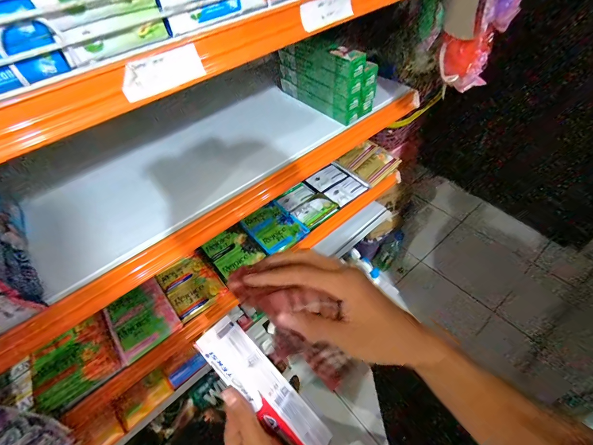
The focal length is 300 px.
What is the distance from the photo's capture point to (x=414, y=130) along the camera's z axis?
78.7 centimetres

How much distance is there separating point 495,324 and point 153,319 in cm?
104.8

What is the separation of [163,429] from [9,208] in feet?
1.932

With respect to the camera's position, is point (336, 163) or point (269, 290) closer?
point (269, 290)

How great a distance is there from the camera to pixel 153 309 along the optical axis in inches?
19.99

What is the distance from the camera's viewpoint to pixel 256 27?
31.9cm

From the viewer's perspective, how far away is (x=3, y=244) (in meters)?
0.326

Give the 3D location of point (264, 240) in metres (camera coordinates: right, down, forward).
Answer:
(-0.063, 0.035, 0.596)

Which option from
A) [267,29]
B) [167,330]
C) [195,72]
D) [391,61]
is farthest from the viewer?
[391,61]

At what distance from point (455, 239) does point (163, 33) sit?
3.399ft

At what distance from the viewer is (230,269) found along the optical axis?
0.558m

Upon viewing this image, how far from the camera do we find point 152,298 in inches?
20.31

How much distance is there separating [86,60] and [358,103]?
0.376 meters

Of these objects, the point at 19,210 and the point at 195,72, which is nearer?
the point at 195,72

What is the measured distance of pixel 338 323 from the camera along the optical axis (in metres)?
0.266

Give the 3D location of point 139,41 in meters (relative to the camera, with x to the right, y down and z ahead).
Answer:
(-0.137, -0.158, 0.263)

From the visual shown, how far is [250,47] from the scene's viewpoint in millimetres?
326

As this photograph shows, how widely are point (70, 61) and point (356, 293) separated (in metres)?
0.303

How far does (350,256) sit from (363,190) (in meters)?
0.295

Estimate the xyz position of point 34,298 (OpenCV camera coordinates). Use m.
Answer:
(-0.280, 0.081, 0.321)

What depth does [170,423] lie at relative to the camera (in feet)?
2.279

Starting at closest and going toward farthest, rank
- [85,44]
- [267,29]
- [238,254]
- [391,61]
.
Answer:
[85,44], [267,29], [238,254], [391,61]
